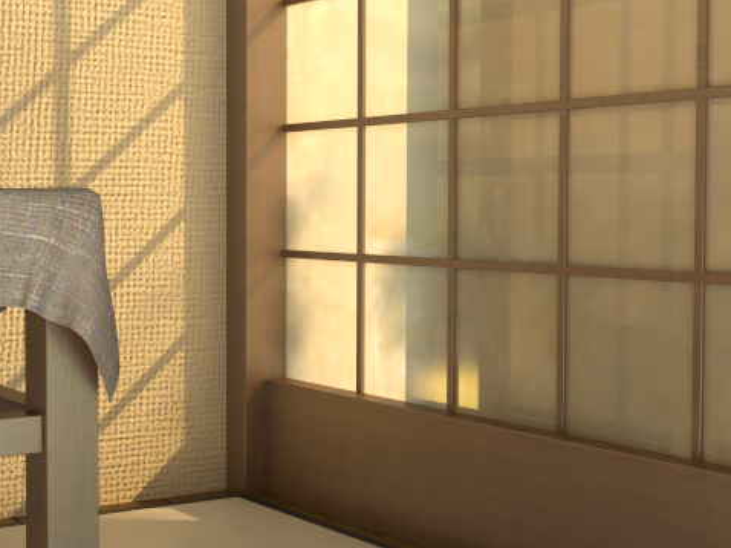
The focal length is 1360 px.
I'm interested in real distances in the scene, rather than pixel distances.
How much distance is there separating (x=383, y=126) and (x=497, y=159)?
0.31m

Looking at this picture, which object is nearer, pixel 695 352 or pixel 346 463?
pixel 695 352

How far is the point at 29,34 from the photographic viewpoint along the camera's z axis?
245cm

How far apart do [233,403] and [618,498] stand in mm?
970

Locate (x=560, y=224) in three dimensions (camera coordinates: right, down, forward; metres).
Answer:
(0.29, -0.08, 2.10)

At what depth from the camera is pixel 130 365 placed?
8.54 ft

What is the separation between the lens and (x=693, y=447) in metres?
1.92

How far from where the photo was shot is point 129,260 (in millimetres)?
2591

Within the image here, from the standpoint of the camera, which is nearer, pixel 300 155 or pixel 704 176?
pixel 704 176

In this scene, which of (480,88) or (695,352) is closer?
(695,352)

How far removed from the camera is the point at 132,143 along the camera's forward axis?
2.58m

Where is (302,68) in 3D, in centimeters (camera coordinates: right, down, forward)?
(-12, -40, 265)

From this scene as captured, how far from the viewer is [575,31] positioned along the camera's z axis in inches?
81.7

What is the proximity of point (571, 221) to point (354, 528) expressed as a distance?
0.72 m

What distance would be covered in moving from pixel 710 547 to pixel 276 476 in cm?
104

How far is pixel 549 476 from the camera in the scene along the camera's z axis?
208 cm

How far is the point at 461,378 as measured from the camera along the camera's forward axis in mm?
2306

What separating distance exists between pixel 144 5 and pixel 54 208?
0.91 meters

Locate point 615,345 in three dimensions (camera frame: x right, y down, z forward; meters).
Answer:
(0.36, 0.10, 2.03)

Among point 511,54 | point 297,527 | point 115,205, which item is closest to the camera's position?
point 511,54

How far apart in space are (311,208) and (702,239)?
94cm

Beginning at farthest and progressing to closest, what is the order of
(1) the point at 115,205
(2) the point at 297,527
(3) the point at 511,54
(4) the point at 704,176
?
(1) the point at 115,205
(2) the point at 297,527
(3) the point at 511,54
(4) the point at 704,176

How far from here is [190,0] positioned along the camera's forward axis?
264cm
